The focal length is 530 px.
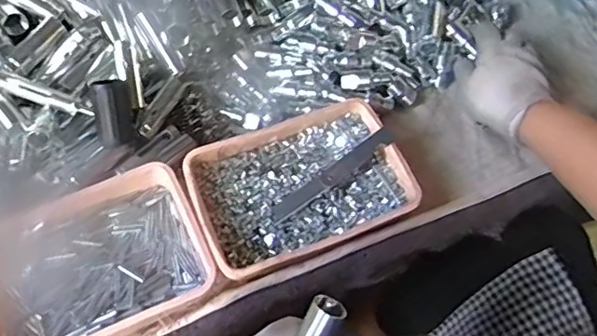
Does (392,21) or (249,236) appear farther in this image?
(392,21)

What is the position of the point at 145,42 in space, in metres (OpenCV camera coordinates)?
(-0.160, -0.132, 0.558)

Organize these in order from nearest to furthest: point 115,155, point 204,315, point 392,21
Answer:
point 204,315, point 115,155, point 392,21

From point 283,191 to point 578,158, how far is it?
27.2 cm

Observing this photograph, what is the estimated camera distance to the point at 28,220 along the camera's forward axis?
49.2cm

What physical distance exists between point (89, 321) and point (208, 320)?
10.1cm

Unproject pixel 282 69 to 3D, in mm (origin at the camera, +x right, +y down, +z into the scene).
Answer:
(-18, -108, 582)

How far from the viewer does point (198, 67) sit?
571mm

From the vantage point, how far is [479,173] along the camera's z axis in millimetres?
555

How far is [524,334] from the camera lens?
59.3cm

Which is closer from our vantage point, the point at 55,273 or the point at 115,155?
the point at 55,273

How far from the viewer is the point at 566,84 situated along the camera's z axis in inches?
24.79

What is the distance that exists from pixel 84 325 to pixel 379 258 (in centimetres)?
27.0

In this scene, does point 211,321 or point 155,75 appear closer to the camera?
point 211,321

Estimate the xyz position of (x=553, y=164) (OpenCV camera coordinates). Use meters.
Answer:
(0.241, -0.004, 0.507)

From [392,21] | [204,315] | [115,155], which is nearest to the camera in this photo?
[204,315]

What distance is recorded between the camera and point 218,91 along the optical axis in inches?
22.79

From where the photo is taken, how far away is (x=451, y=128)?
59.0 centimetres

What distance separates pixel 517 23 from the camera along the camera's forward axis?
669 mm

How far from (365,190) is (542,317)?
25.9 cm

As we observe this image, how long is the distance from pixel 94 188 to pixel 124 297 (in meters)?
0.111

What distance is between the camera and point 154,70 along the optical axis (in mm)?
581

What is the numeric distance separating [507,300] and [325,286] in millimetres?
245
